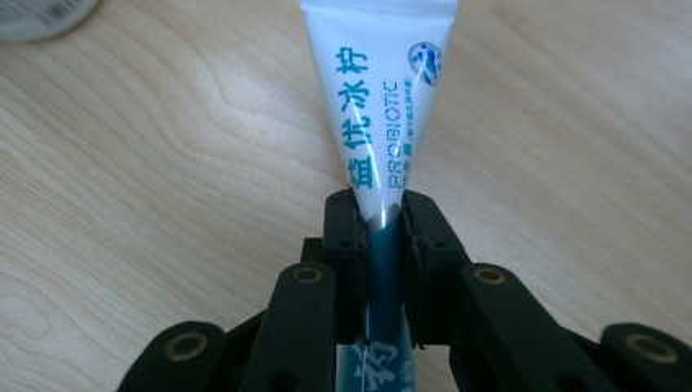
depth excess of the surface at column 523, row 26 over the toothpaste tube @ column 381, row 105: 7.9 cm
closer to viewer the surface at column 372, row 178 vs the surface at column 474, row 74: the surface at column 372, row 178
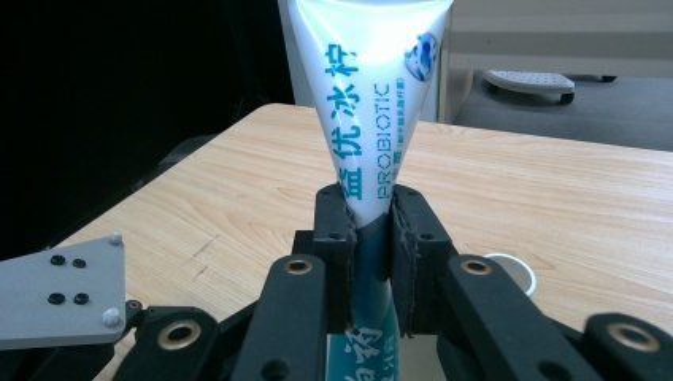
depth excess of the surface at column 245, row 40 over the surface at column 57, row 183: 18.7 cm
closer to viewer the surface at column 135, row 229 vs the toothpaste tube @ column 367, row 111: the toothpaste tube @ column 367, row 111
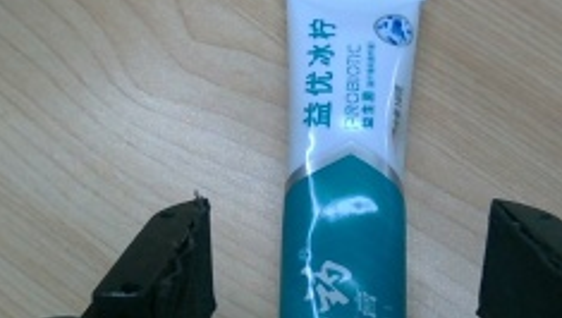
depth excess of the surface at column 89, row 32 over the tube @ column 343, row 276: 5.1 cm
